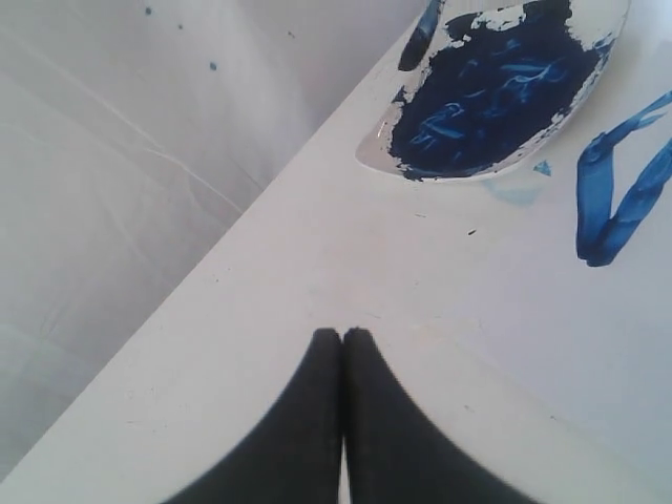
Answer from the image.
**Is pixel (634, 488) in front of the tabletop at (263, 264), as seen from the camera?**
yes

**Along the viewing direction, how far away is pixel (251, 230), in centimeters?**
Looks like 66.6 centimeters.

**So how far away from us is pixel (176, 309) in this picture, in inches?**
25.6 inches, roughly.

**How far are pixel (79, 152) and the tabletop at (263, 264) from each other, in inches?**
About 11.5 inches apart.

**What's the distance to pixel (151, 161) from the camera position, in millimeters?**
The depth is 716 millimeters.

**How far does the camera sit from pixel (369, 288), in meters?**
Roughly 0.459 meters.

